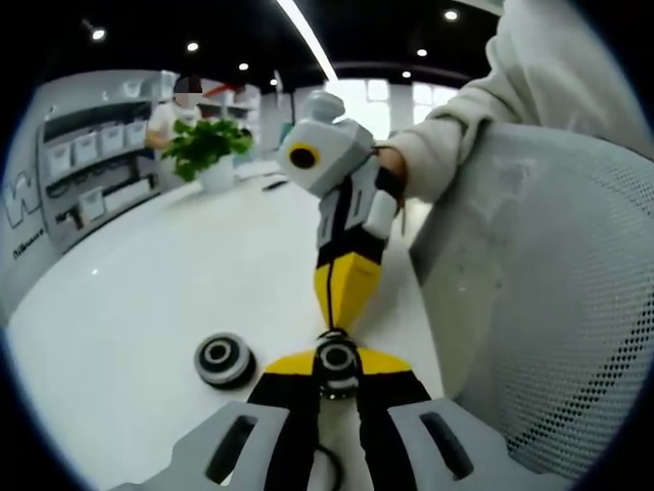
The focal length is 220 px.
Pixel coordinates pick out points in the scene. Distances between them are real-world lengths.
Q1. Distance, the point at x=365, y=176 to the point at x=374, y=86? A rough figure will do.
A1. 18 ft

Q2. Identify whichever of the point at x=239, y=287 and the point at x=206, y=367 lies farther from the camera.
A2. the point at x=239, y=287

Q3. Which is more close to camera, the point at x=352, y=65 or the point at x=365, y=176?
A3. the point at x=365, y=176

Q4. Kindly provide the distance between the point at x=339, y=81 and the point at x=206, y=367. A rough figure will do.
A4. 19 ft

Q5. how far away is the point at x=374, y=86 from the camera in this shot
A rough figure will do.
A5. 13 ft

